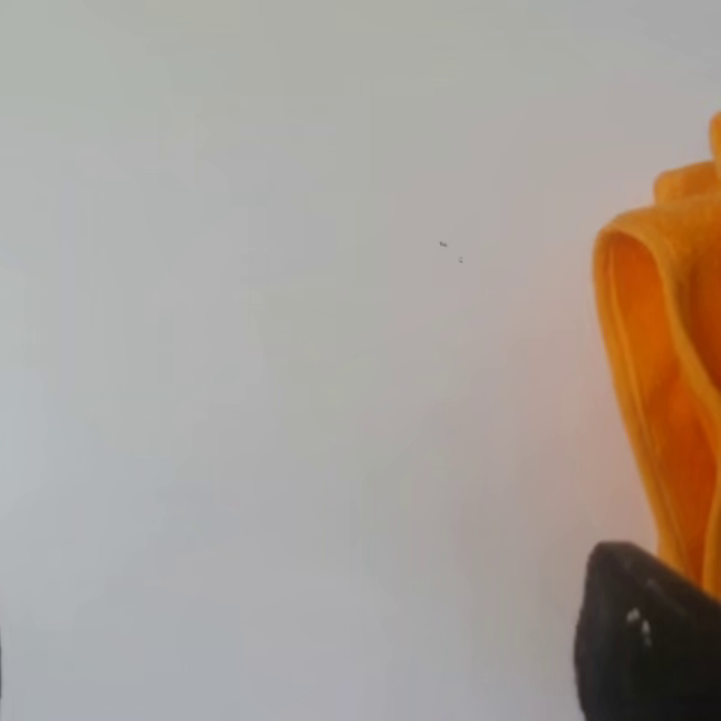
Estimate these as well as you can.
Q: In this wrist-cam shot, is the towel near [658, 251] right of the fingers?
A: yes
